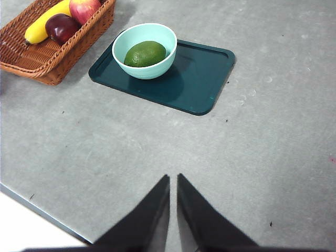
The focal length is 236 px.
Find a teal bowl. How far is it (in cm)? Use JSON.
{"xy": [158, 65], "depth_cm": 40.5}
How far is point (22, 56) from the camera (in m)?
0.543
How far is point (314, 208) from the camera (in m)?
0.309
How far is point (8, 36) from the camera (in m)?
0.522
